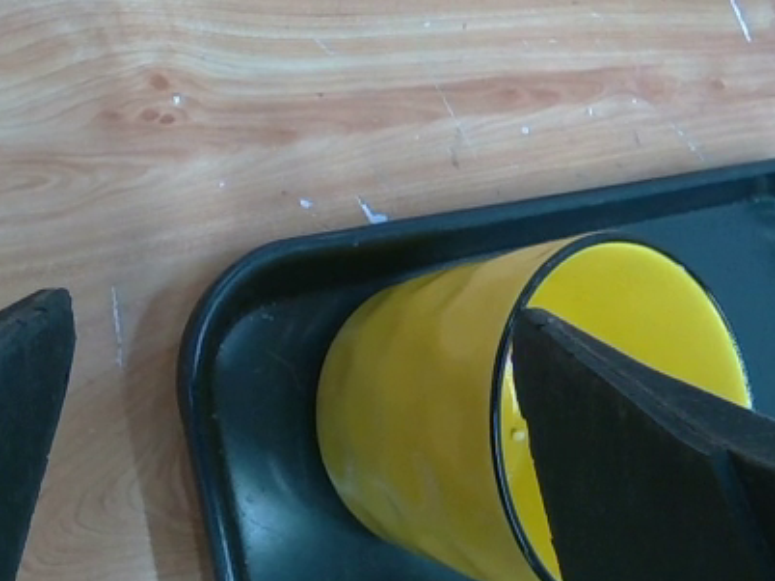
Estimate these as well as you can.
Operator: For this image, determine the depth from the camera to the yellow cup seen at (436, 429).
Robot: Somewhere near 0.169 metres.
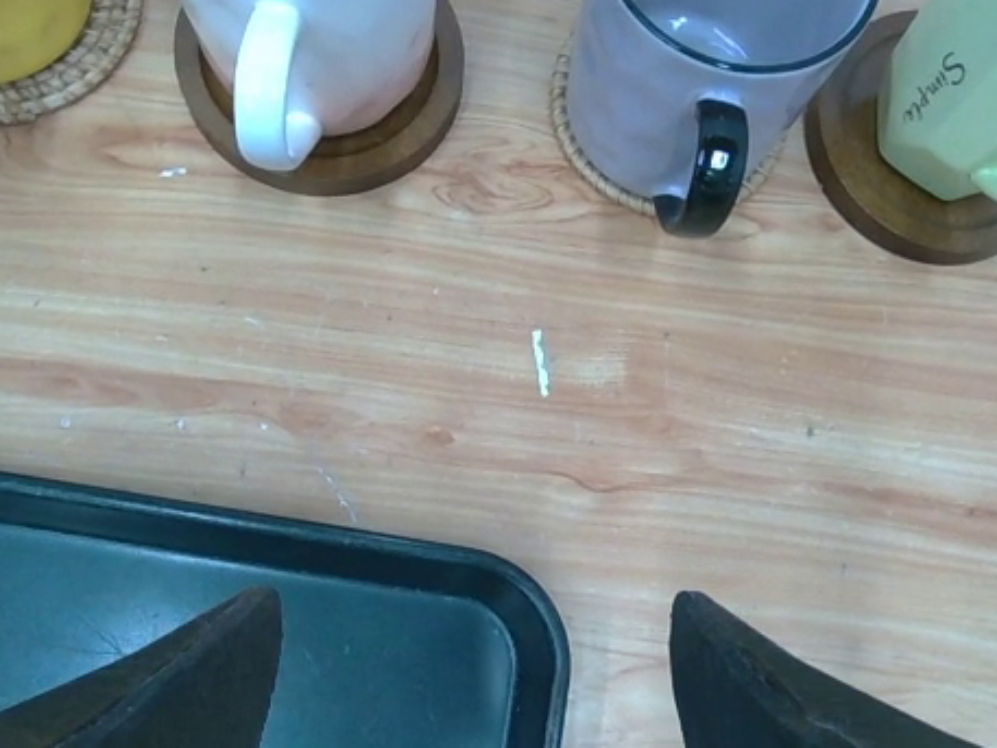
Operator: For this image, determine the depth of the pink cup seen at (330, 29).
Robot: Somewhere near 0.254 metres.
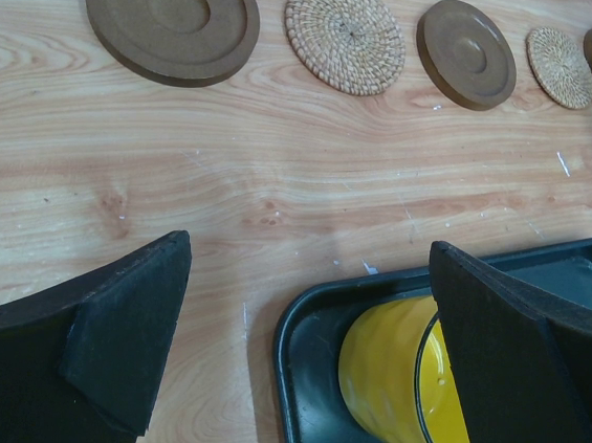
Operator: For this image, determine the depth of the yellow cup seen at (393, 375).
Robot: Somewhere near 0.194 metres.
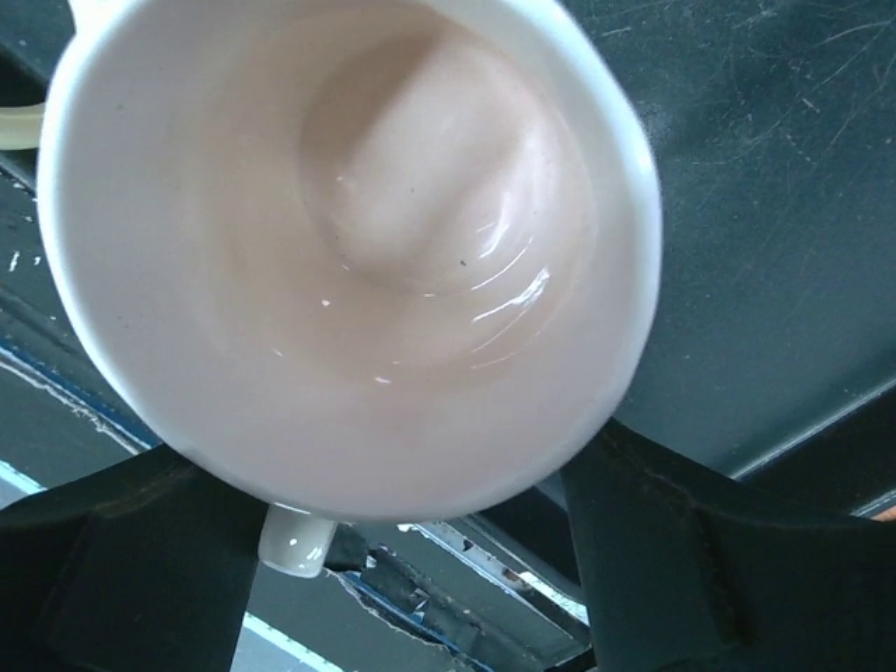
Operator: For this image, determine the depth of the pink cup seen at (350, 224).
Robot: Somewhere near 0.132 metres.
